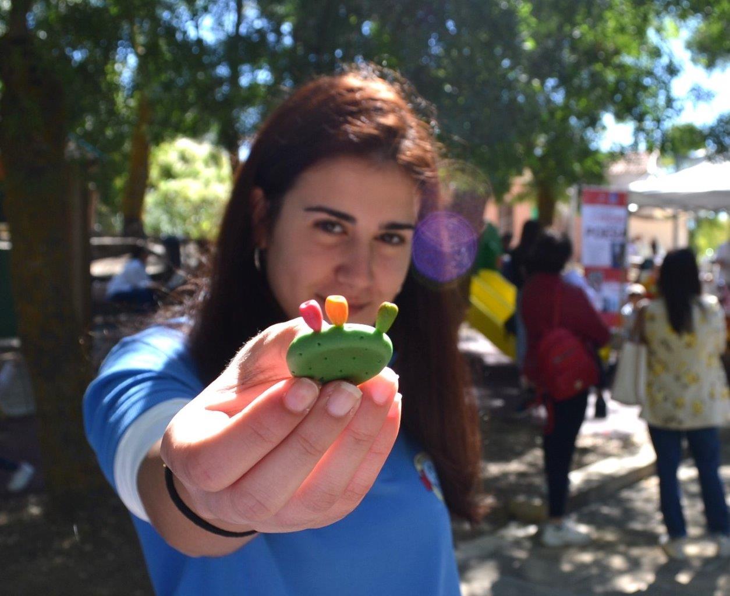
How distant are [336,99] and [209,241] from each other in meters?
0.68

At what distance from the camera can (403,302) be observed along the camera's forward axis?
81.1 inches

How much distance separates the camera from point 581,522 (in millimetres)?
6070

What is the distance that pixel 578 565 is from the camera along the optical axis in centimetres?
523

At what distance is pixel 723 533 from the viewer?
546 centimetres

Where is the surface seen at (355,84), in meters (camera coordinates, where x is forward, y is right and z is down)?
(1.87, -0.02, -0.47)

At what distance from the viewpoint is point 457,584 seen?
1748 millimetres

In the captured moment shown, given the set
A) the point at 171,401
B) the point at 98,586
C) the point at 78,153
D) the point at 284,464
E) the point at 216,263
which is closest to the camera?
the point at 284,464

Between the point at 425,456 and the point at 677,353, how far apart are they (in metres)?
4.13

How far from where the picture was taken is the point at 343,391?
0.86 meters

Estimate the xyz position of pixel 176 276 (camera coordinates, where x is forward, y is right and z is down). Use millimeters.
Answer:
(6430, -1431, -162)

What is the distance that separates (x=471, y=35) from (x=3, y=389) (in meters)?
6.46

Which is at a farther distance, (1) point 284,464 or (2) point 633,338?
(2) point 633,338

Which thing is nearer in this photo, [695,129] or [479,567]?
[479,567]

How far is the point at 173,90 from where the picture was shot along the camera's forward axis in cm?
527

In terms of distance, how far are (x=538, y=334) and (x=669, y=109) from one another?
8.98 ft

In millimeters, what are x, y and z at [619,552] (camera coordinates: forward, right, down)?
(5477, 1645, 1649)

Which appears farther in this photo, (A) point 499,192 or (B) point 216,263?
(A) point 499,192

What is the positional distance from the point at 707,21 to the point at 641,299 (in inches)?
118

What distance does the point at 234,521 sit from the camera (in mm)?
955

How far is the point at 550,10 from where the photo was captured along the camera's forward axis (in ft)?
18.9

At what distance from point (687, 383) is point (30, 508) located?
4.34 metres

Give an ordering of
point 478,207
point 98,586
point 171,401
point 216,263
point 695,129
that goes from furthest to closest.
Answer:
point 695,129, point 98,586, point 478,207, point 216,263, point 171,401
